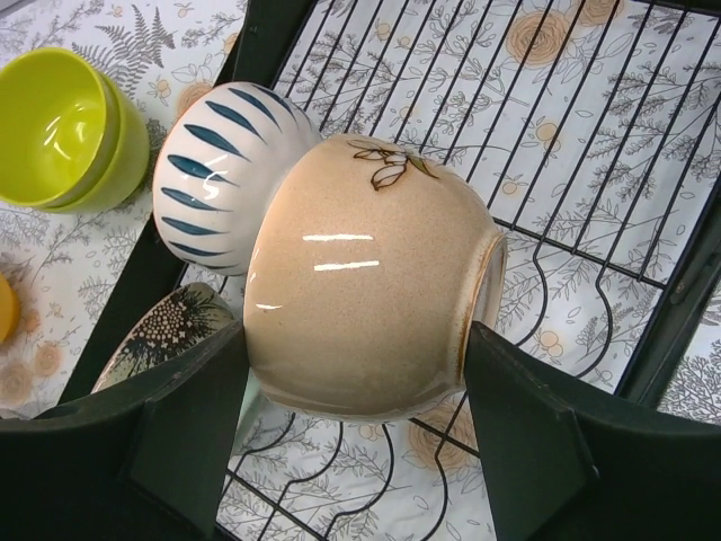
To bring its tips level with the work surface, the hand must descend 14.3 cm.
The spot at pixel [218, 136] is 11.5 cm above the work surface.
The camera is 28.7 cm above the work surface.
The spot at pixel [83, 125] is 3.8 cm above the work surface.
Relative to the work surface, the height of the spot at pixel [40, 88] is 6.3 cm.
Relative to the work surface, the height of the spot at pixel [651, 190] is 0.0 cm.
